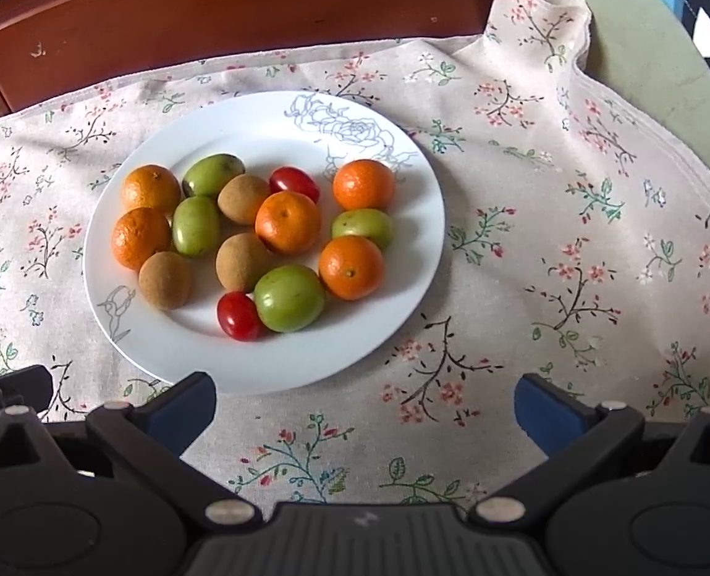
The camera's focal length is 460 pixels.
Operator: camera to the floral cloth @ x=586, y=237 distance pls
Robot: 246 millimeters
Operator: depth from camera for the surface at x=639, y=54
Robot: 192 millimeters
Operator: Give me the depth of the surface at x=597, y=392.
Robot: 193 millimeters
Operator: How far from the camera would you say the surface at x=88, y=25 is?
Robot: 261 millimeters
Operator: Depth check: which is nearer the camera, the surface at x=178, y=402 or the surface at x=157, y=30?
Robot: The surface at x=178, y=402
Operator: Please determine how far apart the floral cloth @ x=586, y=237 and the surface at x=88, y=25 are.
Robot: 378 millimeters
